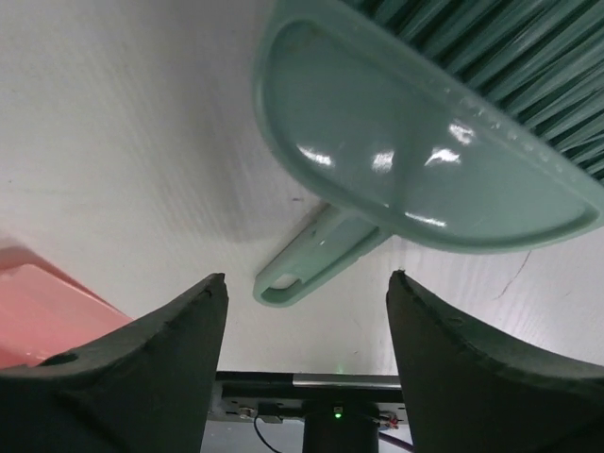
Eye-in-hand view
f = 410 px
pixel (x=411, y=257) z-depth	16.6 centimetres
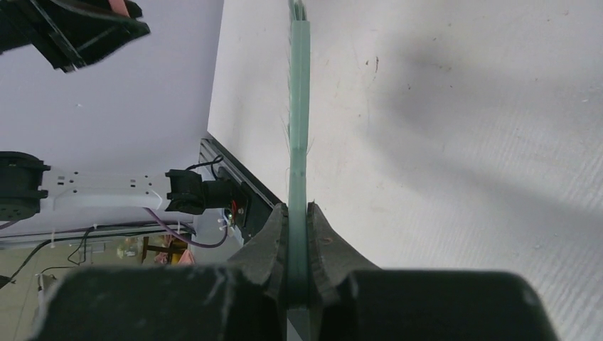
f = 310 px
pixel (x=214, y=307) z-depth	3.1 centimetres
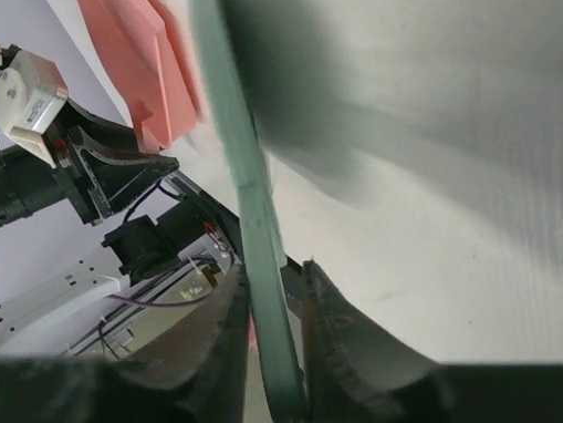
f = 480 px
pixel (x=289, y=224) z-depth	35.5 centimetres
